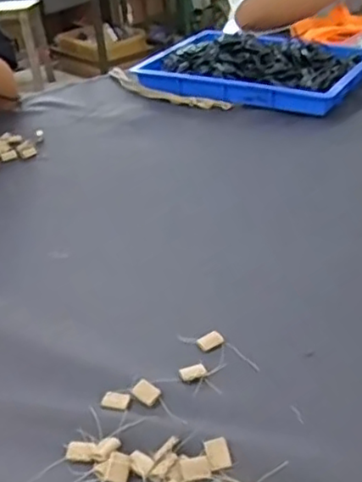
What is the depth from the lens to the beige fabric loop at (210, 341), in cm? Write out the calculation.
Edges: (198, 348), (223, 336)
Physical size across the view ≈ 2.3 cm
Size in the image = √((223 − 198)² + (348 − 336)²) = 28 px
Focal length ≈ 650 px
Depth = focal length × physical size ÷ size in the image = 650 × 2.3 ÷ 28 = 53.4 cm
